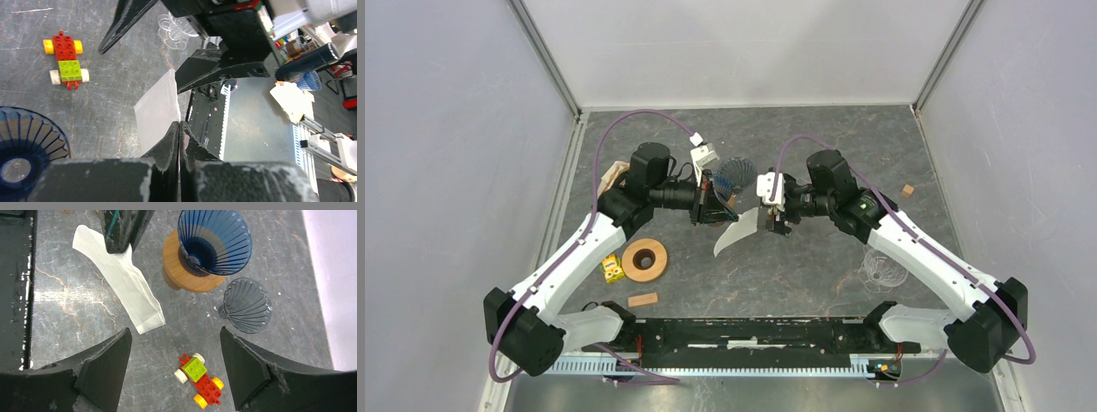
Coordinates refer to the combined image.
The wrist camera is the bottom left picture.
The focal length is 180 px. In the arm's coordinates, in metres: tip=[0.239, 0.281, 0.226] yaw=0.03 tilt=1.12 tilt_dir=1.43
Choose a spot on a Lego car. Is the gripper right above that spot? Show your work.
Lego car: pixel (200, 378)
Where the gripper would land: (140, 342)
Gap right in the image ≈ 0.110 m
Gap up in the image ≈ -0.068 m
Image right, in the arm's axes = (cos(yaw), sin(yaw)) = (cos(0.03), sin(0.03)) = (1.000, 0.030)
Image up, in the arm's axes = (-sin(yaw), cos(yaw)) = (-0.030, 1.000)
Move = gap right × image right + gap up × image up = 0.110 × (1.000, 0.030) + (-0.068) × (-0.030, 1.000) = (0.112, -0.065) m
Goal = tip + move = (0.239, 0.281) + (0.112, -0.065) = (0.351, 0.216) m
Length of the move = √(0.112² + (-0.065)²) = 0.129 m
Lined up (within 0.02 m)? 0.129 ≥ 0.02, so no
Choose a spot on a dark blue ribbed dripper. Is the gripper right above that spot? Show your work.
Dark blue ribbed dripper: pixel (214, 239)
Where the gripper would land: (140, 342)
Gap right in the image ≈ 0.076 m
Gap up in the image ≈ 0.137 m
Image right, in the arm's axes = (cos(yaw), sin(yaw)) = (cos(0.03), sin(0.03)) = (1.000, 0.030)
Image up, in the arm's axes = (-sin(yaw), cos(yaw)) = (-0.030, 1.000)
Move = gap right × image right + gap up × image up = 0.076 × (1.000, 0.030) + 0.137 × (-0.030, 1.000) = (0.072, 0.139) m
Goal = tip + move = (0.239, 0.281) + (0.072, 0.139) = (0.311, 0.420) m
Length of the move = √(0.072² + 0.139²) = 0.157 m
Lined up (within 0.02 m)? 0.157 ≥ 0.02, so no
